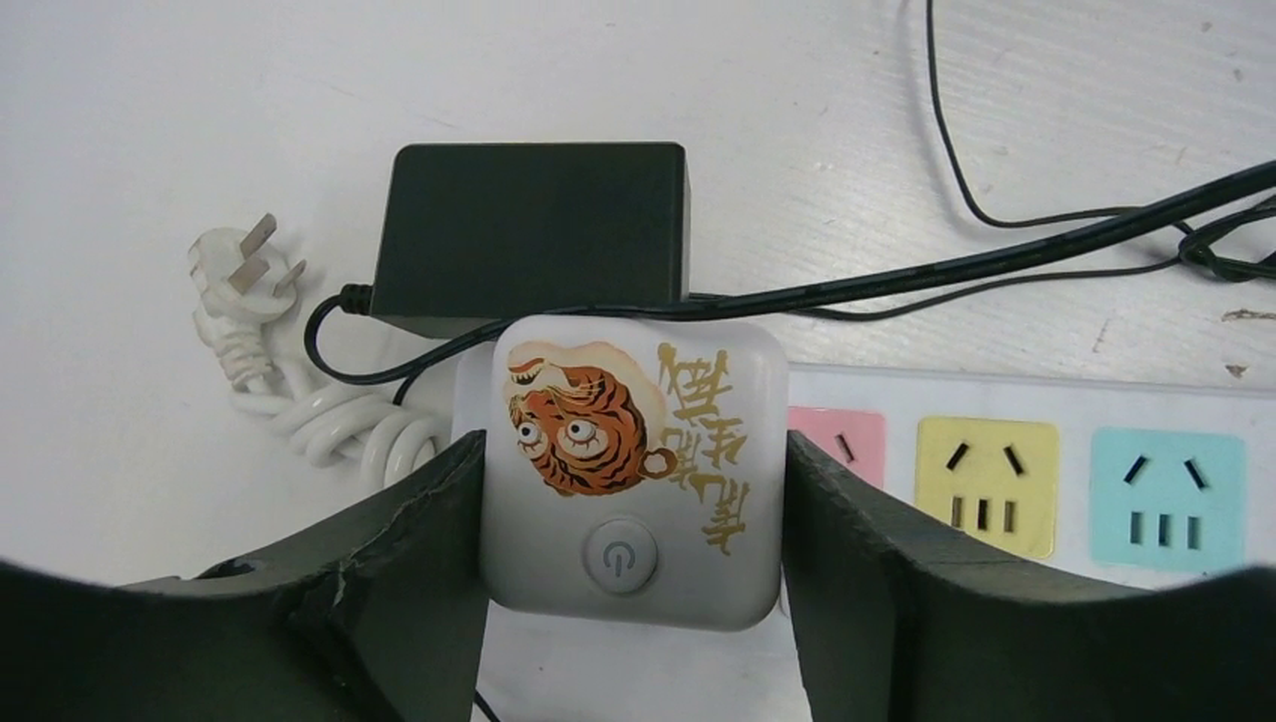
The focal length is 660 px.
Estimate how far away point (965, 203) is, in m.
0.211
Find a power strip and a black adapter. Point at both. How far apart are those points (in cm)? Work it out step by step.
Power strip: at (1105, 477), depth ≈ 17.3 cm
Black adapter: at (533, 226), depth ≈ 15.5 cm
Difference across the image ≈ 16.1 cm
Depth difference = 17.3 - 15.5 = 1.8 cm
Distance = √(difference across the image² + depth difference²) = √(16.1² + 1.8²) = 16.2 cm
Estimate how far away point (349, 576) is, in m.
0.074
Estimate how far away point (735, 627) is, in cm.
11.9
